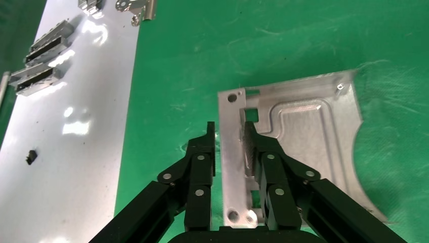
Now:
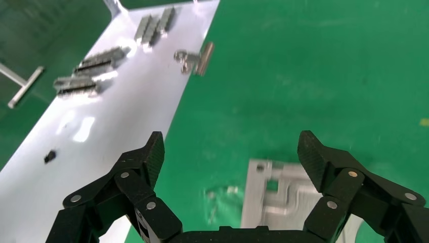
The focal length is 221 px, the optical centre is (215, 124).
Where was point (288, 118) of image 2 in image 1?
[257, 39]
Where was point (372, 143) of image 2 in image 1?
[359, 38]
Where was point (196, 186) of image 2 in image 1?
[171, 142]
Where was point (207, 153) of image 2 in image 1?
[175, 103]
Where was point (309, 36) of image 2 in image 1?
out of view
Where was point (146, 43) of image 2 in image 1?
[93, 7]
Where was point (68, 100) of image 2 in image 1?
[31, 95]
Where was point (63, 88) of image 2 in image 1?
[21, 83]
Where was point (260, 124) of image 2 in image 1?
[228, 55]
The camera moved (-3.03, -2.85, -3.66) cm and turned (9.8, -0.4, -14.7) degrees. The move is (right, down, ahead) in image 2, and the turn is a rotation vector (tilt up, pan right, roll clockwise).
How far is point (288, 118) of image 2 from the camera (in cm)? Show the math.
Match in image 1: (257, 39)
Lens distortion: small
With the camera's turn undone = (257, 39) rotated by (-9.8, 0.4, 14.7) degrees = (271, 92)
Parallax in y = 92 - 118 = -26 px
Pixels from centre = 92 - 124 = -32 px
Depth = (focal length * move down - pixels from centre * move ahead) / parallax = (221 * (-2.85) - (-32) * (-3.66)) / (-26) = (-629.85 - 117.12) / (-26) = -746.97 / (-26) = 28.7 cm
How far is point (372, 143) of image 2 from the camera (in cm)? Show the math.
Match in image 1: (359, 38)
Lens distortion: small
With the camera's turn undone = (359, 38) rotated by (-9.8, 0.4, 14.7) degrees = (368, 116)
Parallax in y = 116 - 143 = -27 px
Pixels from centre = 116 - 124 = -8 px
Depth = (focal length * move down - pixels from centre * move ahead) / parallax = (221 * (-2.85) - (-8) * (-3.66)) / (-27) = (-629.85 - 29.28) / (-27) = -659.13 / (-27) = 24.4 cm
